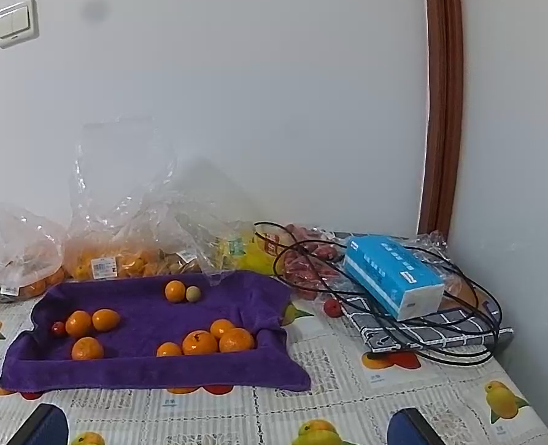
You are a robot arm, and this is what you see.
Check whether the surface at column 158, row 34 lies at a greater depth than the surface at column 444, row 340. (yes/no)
Yes.
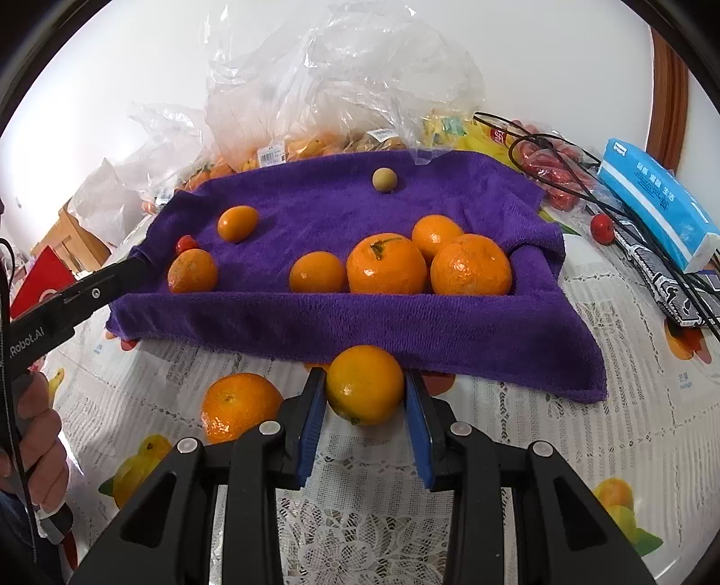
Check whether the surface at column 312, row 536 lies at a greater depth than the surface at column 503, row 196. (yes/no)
No.
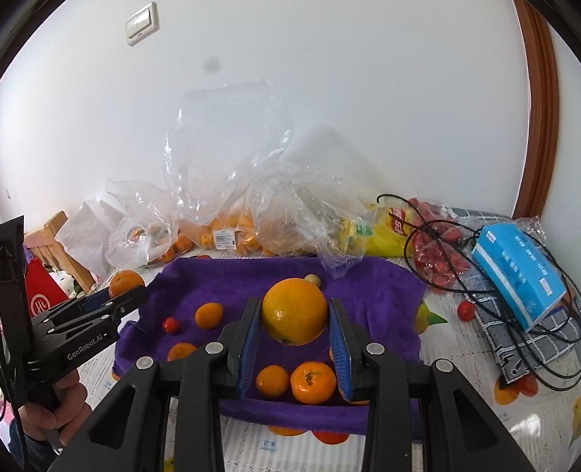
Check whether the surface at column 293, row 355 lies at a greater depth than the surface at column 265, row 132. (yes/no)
No.
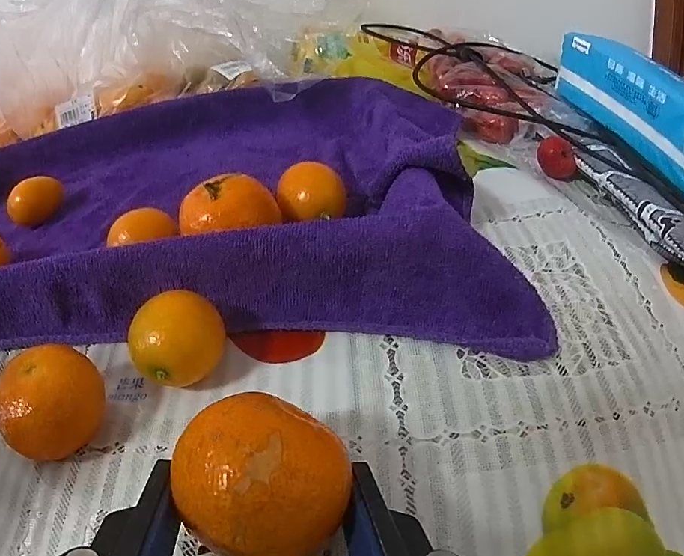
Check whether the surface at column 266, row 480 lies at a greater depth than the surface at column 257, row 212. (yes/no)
No.
